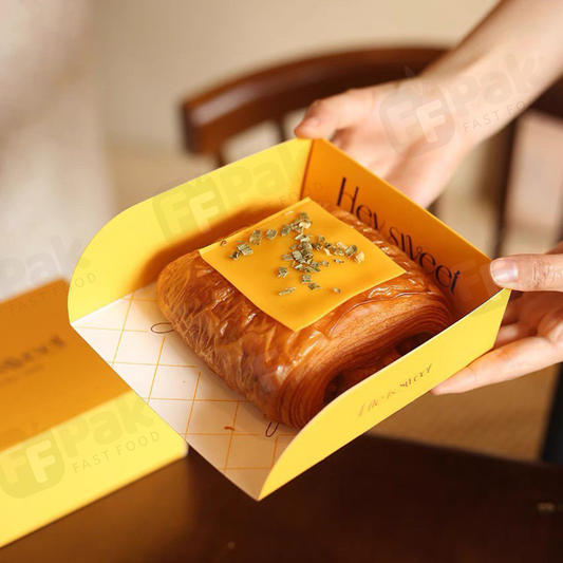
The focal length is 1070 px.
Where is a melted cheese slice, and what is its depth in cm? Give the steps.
Location: (303, 297)
Edge pixels: (202, 257), (402, 269)
Size in pixels = √((402 − 202)² + (269 − 257)²) = 200 px
Real size ≈ 8.0 cm
Distance = focal length × real size / size in pixels = 1070 × 8.0 / 200 = 42.8 cm
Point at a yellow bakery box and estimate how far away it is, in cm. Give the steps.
Location: (218, 219)
Edge pixels: (72, 317), (506, 295)
Size in pixels = √((506 − 72)² + (317 − 295)²) = 435 px
Real size ≈ 18.2 cm
Distance = focal length × real size / size in pixels = 1070 × 18.2 / 435 = 44.8 cm
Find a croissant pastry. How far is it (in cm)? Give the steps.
Location: (303, 351)
Edge pixels: (183, 336), (449, 323)
Size in pixels = √((449 − 183)² + (336 − 323)²) = 266 px
Real size ≈ 10.5 cm
Distance = focal length × real size / size in pixels = 1070 × 10.5 / 266 = 42.2 cm
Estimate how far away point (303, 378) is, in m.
0.408
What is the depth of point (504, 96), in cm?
56.5
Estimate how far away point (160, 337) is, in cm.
45.4
